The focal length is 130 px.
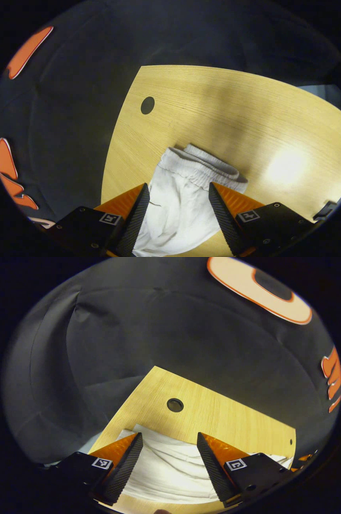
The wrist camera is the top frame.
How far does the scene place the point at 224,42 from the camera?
0.388 meters

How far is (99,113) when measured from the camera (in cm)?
37.5

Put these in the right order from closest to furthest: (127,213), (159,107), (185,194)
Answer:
1. (127,213)
2. (185,194)
3. (159,107)

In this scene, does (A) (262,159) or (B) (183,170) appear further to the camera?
(B) (183,170)

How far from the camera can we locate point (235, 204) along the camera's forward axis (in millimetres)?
81

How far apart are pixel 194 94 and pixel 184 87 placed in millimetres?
39

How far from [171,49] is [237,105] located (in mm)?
386

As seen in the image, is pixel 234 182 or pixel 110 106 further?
pixel 110 106

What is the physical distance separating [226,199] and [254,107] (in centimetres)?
17.9

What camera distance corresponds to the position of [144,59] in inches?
16.54

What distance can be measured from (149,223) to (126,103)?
44.2 cm

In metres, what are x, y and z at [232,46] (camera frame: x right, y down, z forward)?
(0.272, -0.421, 0.406)

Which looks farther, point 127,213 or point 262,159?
point 262,159

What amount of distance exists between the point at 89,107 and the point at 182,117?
299 mm

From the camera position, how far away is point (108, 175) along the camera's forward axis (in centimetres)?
41.5

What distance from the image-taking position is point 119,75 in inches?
14.97

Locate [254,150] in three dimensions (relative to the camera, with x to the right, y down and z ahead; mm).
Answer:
(138, 40, 174)

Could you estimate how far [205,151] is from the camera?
0.741 ft

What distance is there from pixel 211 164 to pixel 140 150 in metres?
0.200

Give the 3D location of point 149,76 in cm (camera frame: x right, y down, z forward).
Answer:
(-6.8, -19.3, 38.2)

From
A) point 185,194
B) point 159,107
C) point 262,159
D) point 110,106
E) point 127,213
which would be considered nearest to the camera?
point 127,213

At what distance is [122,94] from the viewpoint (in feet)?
1.383

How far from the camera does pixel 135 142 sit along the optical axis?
349mm
